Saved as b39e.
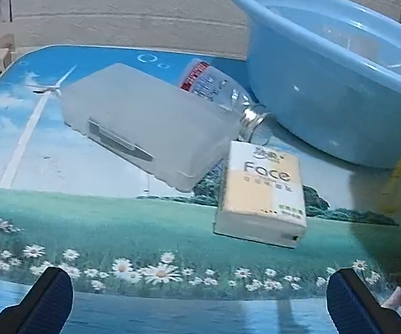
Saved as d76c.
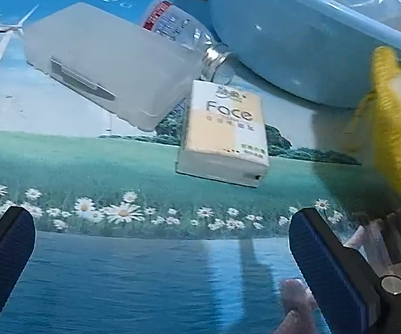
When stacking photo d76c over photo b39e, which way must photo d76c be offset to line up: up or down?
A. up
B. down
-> B.
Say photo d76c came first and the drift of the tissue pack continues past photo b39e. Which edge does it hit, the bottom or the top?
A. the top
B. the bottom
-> B.
